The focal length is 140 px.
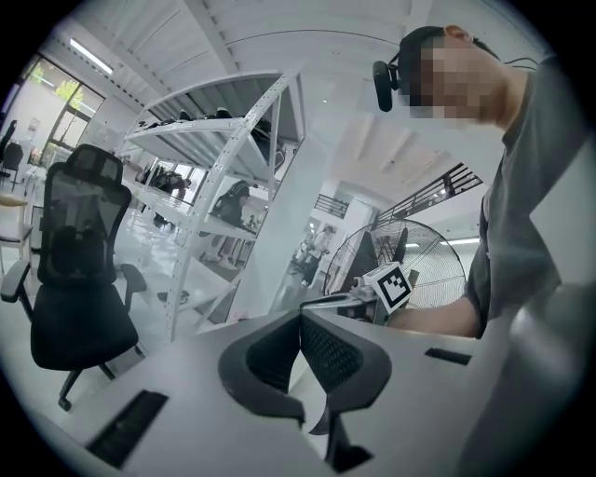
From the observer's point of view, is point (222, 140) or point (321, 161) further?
point (321, 161)

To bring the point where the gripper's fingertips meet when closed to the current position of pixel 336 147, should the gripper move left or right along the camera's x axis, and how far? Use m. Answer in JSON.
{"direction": "right", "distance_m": 0.266}

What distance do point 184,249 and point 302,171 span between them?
787 millimetres

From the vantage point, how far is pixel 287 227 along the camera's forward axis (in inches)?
34.05

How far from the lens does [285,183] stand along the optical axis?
0.876 m

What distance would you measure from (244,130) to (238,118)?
0.084 m

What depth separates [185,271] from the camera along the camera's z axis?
43.4 centimetres

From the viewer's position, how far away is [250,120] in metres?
0.435

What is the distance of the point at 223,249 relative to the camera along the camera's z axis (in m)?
2.385

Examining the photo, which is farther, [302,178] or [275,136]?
[302,178]

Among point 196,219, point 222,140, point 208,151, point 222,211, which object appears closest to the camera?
point 196,219

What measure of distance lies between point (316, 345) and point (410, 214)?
4.762 m

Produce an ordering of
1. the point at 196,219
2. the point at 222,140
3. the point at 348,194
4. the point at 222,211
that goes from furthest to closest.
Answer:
the point at 348,194 → the point at 222,211 → the point at 222,140 → the point at 196,219

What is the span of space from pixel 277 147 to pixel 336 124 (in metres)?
0.568

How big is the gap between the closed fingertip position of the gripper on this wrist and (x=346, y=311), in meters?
0.139

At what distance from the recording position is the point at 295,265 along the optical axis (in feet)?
12.192

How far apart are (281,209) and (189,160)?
1.190 m

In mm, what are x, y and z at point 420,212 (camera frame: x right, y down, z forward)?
(3150, -651, 2921)

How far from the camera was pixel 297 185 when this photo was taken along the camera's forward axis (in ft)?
2.865

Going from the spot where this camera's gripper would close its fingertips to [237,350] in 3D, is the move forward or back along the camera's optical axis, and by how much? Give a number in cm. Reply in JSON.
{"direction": "back", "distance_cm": 5.8}

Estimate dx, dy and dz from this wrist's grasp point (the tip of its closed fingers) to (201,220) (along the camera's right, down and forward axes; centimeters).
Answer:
(-34.7, -11.6, 32.7)

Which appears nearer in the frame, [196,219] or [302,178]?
[196,219]

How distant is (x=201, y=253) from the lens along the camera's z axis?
2088 mm

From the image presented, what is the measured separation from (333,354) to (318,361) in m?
0.023

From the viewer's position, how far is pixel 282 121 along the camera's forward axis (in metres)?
0.860

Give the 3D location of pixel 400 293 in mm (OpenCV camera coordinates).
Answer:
(174, 95, 198)

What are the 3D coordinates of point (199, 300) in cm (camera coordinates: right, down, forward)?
(-54.0, 34.4, 64.5)
